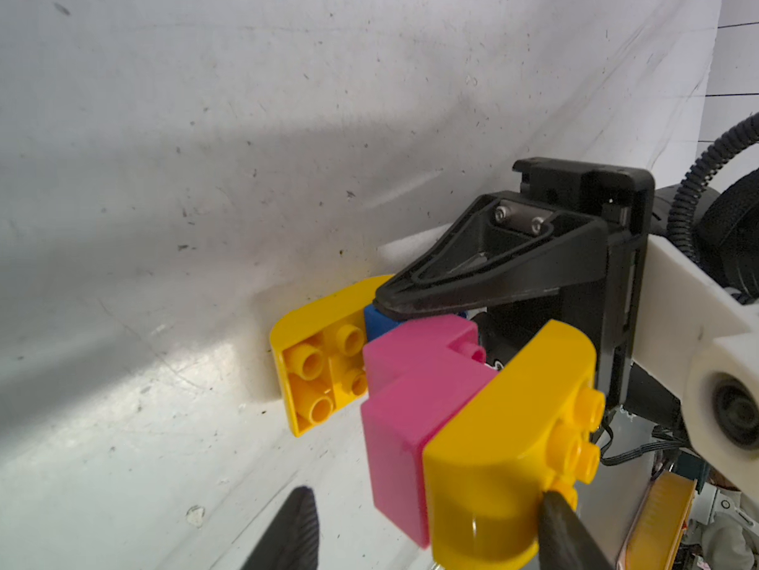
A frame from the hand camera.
**Question:** Estimate the left/right move needed to align the gripper with the yellow lego brick at [514, 448]. (in centimeters)
**Answer:** 1.6 cm right

**Question:** How much more forward travel do the fingers need to be level with the pink brick at [427, 371], in centimeters?
**Answer:** 2.7 cm

**Question:** If the end effector should aim straight at the pink brick at [427, 371], what in-plane move is needed, in centimeters?
**Answer:** 0.2 cm left; 1.5 cm up

